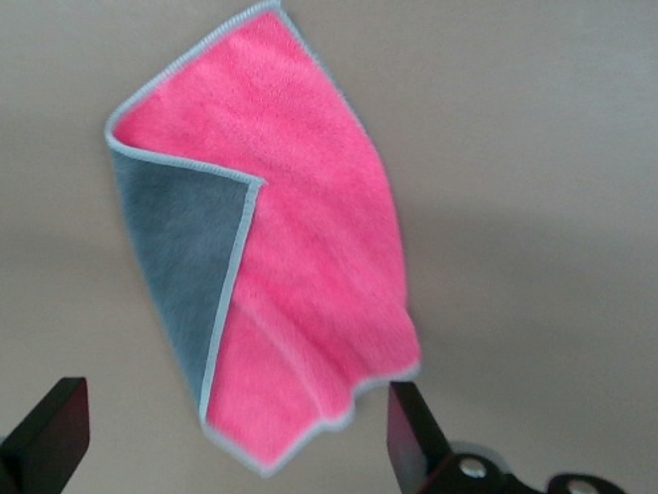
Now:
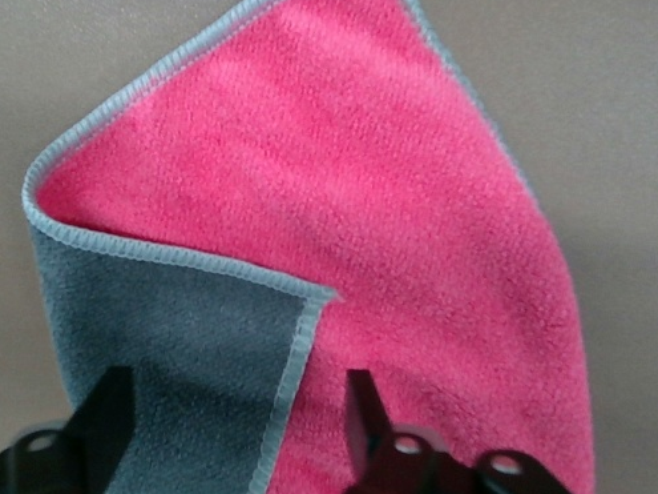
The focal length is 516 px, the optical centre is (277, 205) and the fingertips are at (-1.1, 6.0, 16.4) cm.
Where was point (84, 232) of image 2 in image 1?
[138, 150]
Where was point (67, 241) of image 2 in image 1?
[129, 155]
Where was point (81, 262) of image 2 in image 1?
[136, 166]
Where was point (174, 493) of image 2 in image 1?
[186, 288]
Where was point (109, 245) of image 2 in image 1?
[150, 156]
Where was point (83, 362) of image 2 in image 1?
[138, 220]
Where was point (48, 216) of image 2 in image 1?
[120, 142]
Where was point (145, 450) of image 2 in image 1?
[170, 266]
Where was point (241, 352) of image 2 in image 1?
[218, 213]
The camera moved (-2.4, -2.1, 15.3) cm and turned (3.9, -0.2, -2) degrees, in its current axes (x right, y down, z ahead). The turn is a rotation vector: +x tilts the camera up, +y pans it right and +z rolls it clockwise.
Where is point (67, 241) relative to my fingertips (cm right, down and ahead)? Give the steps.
In image 1: (129, 155)
Lens distortion: small
With the camera's turn undone = (129, 155) rotated by (-3.9, 0.2, 2) degrees = (133, 185)
Shift in x = 133 - 67 = 66 px
Pixels from centre = 133 - 277 = -144 px
Depth = (focal length · move right - pixels from centre · move ahead) / shift = (516 · (-2.4) - (-144) · 15.3) / 66 = (-1238.4 - (-2203.2)) / 66 = 964.8 / 66 = 14.6 cm
Right of the camera = (x - centre x) · depth / focal length = (67 - 277) · 14.6 / 516 = -5.9 cm
Down from the camera = (y - centre y) · depth / focal length = (241 - 205) · 14.6 / 516 = 1.0 cm
Offset = (right, down, depth) - fingertips = (-5.9, 1.0, 14.6) - (-1.1, 6.0, 16.4) = (-4.8, -5.0, -1.8) cm
Between the fingers? no
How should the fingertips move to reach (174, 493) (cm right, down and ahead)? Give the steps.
In image 1: (186, 288)
Lens distortion: small
With the camera's turn undone = (186, 288) rotated by (-3.9, 0.2, 2) degrees = (183, 321)
Shift in y = 321 - 493 = -172 px
Pixels from centre = 321 - 205 = 116 px
Depth = (focal length · move down - pixels from centre · move ahead) / shift = (516 · (-2.1) - 116 · 15.3) / (-172) = (-1083.6 - 1774.8) / (-172) = -2858.4 / (-172) = 16.6 cm
Right of the camera = (x - centre x) · depth / focal length = (174 - 277) · 16.6 / 516 = -3.3 cm
Down from the camera = (y - centre y) · depth / focal length = (493 - 205) · 16.6 / 516 = 9.3 cm
Offset = (right, down, depth) - fingertips = (-3.3, 9.3, 16.6) - (-1.1, 6.0, 16.4) = (-2.2, 3.3, 0.2) cm
Between the fingers? no
